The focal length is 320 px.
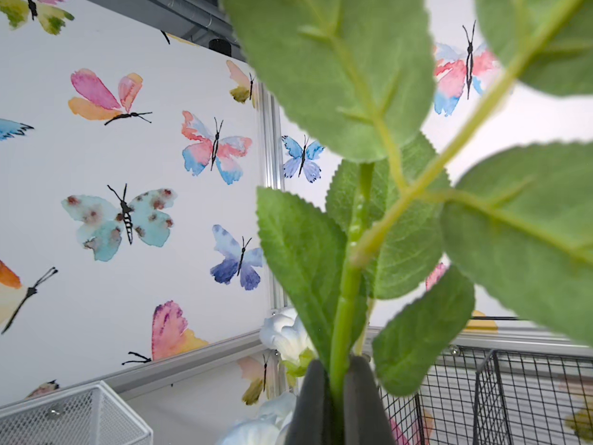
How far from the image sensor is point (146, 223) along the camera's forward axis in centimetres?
53.2

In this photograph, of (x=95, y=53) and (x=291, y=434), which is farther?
(x=95, y=53)

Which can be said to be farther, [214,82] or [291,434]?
[214,82]

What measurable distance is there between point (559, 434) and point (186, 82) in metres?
0.73

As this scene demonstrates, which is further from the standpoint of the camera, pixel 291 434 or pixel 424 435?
pixel 424 435

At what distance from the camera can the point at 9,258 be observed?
1.406 ft

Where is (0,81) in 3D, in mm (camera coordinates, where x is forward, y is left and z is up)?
(441, 378, 171)

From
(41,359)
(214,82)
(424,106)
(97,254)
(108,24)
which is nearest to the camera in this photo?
(424,106)

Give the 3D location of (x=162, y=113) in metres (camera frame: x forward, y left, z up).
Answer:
(0.568, 0.229, 0.178)

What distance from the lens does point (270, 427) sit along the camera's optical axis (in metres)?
0.23

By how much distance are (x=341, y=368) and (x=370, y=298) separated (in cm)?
2.3

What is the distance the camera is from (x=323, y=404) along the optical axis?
0.254ft

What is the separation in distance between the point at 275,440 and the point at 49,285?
0.38 meters

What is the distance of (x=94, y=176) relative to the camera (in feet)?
1.63

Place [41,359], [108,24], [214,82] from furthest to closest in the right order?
[214,82], [108,24], [41,359]

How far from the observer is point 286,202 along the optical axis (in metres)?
0.09

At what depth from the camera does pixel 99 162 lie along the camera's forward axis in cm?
50.1

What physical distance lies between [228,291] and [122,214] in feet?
0.69

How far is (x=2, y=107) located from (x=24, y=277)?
0.665ft

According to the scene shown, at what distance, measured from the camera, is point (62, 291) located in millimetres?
458

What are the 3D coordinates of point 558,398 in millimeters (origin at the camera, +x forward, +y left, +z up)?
(340, -294, -183)

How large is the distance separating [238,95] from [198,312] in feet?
1.33

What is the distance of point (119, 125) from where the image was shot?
523 mm
